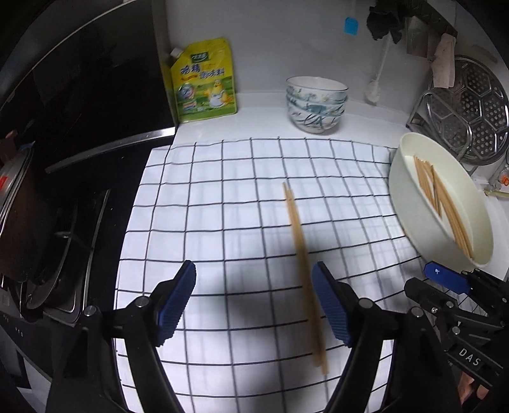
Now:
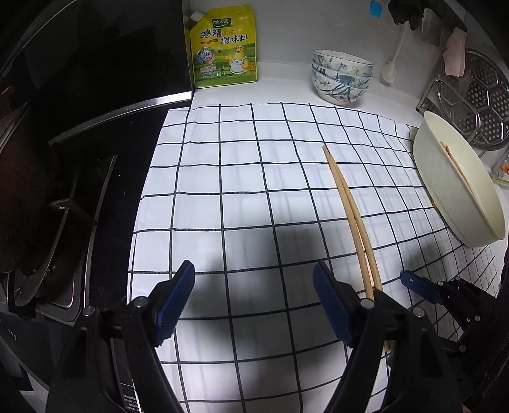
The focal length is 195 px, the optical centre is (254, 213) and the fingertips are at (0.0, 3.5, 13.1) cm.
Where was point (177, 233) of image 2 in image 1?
[150, 263]
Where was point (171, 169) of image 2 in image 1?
[149, 208]
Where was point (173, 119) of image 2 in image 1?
[155, 159]
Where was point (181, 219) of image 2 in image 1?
[154, 251]
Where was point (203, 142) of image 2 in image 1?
[176, 183]
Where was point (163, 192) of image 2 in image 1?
[142, 229]
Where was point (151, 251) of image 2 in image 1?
[131, 275]
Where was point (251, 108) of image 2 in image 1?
[221, 147]
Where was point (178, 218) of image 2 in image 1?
[151, 251]
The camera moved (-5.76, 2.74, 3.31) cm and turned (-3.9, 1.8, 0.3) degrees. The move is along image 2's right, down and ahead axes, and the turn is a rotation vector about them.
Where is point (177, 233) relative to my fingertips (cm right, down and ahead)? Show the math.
In image 1: (150, 263)
Lens distortion: too large to triangulate
Estimated depth ≈ 16.5 cm
Right of the camera ≈ -6.8 cm
Down from the camera ≈ 1.8 cm
Offset = (right, down, depth) - fingertips = (-6.8, 1.8, 16.5) - (0.0, 3.5, 13.1) = (-6.8, -1.7, 3.4) cm
If I closed now, would that point be between the fingertips? no
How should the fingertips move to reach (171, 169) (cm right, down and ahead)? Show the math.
In image 1: (149, 208)
Lens distortion: too large to triangulate
Estimated depth ≈ 19.7 cm
Right of the camera ≈ -9.1 cm
Down from the camera ≈ -4.9 cm
Offset = (right, down, depth) - fingertips = (-9.1, -4.9, 19.7) - (0.0, 3.5, 13.1) = (-9.1, -8.4, 6.6) cm
If I closed now, would that point be between the fingertips? no
